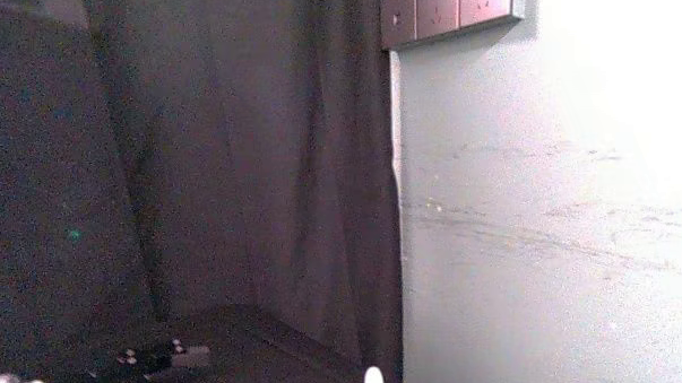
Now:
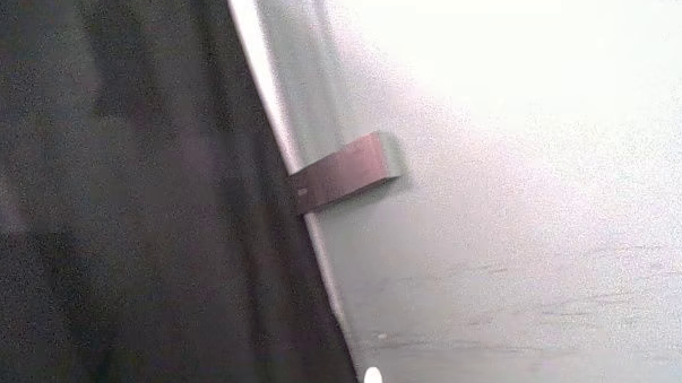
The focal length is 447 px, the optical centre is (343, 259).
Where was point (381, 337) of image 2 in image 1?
[438, 209]
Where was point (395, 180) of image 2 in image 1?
[516, 23]
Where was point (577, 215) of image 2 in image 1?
out of view
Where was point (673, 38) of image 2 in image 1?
out of view
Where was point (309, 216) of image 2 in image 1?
[394, 53]
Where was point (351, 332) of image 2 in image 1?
[404, 198]
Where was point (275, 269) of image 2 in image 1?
[341, 106]
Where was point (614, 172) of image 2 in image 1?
out of view
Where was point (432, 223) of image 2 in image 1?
[546, 86]
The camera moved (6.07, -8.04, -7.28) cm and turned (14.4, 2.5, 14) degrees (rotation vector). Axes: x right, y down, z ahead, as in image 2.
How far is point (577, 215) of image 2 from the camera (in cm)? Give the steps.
In image 1: out of view, so can't triangulate
Depth by eye ≈ 61.6 cm
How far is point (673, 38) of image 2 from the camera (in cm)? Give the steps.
In image 1: out of view, so can't triangulate
Depth by eye ≈ 50.7 cm
